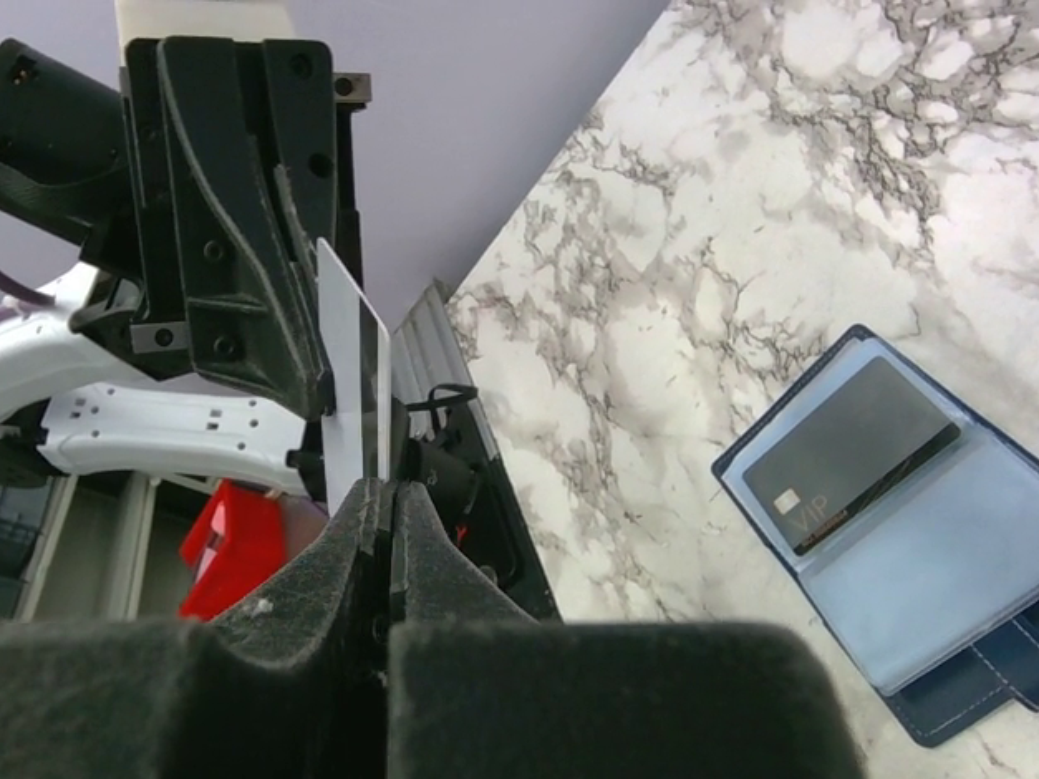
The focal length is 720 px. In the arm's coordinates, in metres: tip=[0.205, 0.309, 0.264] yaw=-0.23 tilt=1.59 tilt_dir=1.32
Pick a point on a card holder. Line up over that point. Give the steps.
Card holder: at (961, 575)
Going straight down, the gripper lands at: (947, 721)
Error right in the image ~ 0.030 m
Error up in the image ~ 0.041 m
Image right, in the arm's axes = (cos(yaw), sin(yaw)) = (cos(-0.23), sin(-0.23)) = (0.974, -0.228)
Image up, in the arm's axes = (-sin(yaw), cos(yaw)) = (0.228, 0.974)
Move = error right * image right + error up * image up = 0.030 * (0.974, -0.228) + 0.041 * (0.228, 0.974) = (0.039, 0.033) m
Target = tip + move = (0.205, 0.309) + (0.039, 0.033) = (0.244, 0.342) m
Length of the move = sqrt(0.039**2 + 0.033**2) = 0.051 m
Lined up already (within 0.02 m)? 0.051 >= 0.02, so no
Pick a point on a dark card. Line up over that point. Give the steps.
Dark card: at (879, 430)
Going straight down, the gripper lands at: (947, 721)
Error right in the image ~ 0.028 m (measured in the arm's xy plane; from this camera angle, the point appears left of the landing spot)
Error up in the image ~ 0.113 m
Image right, in the arm's axes = (cos(yaw), sin(yaw)) = (cos(-0.23), sin(-0.23)) = (0.974, -0.228)
Image up, in the arm's axes = (-sin(yaw), cos(yaw)) = (0.228, 0.974)
Move = error right * image right + error up * image up = 0.028 * (0.974, -0.228) + 0.113 * (0.228, 0.974) = (0.053, 0.104) m
Target = tip + move = (0.205, 0.309) + (0.053, 0.104) = (0.258, 0.413) m
Length of the move = sqrt(0.053**2 + 0.104**2) = 0.117 m
Lined up already (within 0.02 m)? 0.117 >= 0.02, so no
